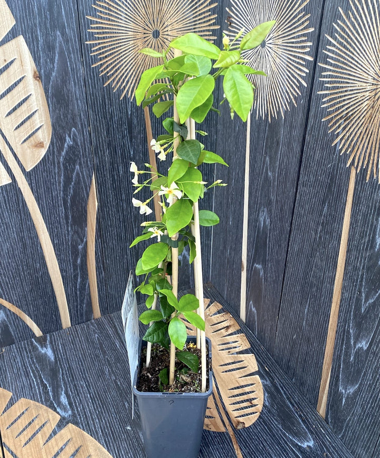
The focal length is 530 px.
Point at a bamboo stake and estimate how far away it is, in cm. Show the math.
Position in the image: (174, 250)
Edges: (171, 382), (177, 49)
Size in the image = √((177 - 171)² + (382 - 49)²) = 333 px
Actual size ≈ 49.1 cm
Distance from the camera = focal length × actual size / size in the image = 530 × 49.1 / 333 = 78.1 cm
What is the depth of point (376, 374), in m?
0.79
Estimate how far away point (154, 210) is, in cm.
113.4
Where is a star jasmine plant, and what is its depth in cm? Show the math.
Position in the image: (186, 177)
Edges: (162, 377), (204, 39)
Size in the image = √((204 - 162)² + (377 - 39)²) = 341 px
Actual size ≈ 45.3 cm
Distance from the camera = focal length × actual size / size in the image = 530 × 45.3 / 341 = 70.4 cm
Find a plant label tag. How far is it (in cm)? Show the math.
Position in the image: (131, 330)
Edges: (130, 272), (132, 419)
Size in the image = √((132 - 130)² + (419 - 272)²) = 147 px
Actual size ≈ 21.6 cm
Distance from the camera = focal length × actual size / size in the image = 530 × 21.6 / 147 = 77.9 cm
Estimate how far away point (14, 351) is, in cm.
106.6
